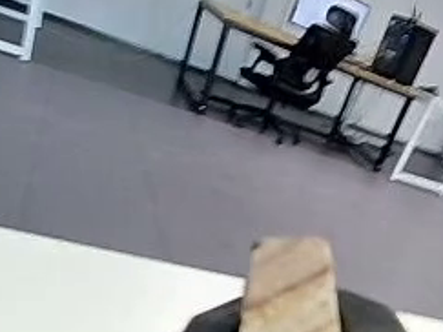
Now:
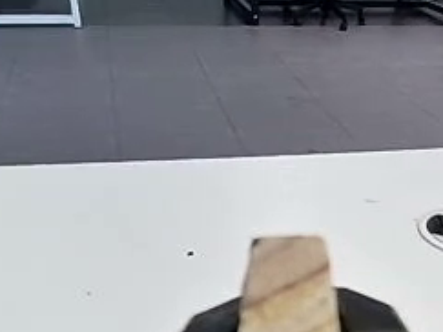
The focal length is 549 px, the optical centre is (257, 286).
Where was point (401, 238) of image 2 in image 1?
out of view
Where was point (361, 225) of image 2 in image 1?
out of view
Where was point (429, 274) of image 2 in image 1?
out of view
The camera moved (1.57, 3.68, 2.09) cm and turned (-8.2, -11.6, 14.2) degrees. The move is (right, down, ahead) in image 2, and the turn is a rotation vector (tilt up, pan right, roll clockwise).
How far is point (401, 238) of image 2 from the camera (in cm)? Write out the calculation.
In image 1: out of view, so can't triangulate
Depth ≈ 33.6 cm
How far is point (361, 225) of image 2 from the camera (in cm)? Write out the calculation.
In image 1: out of view, so can't triangulate
Depth ≈ 34.4 cm
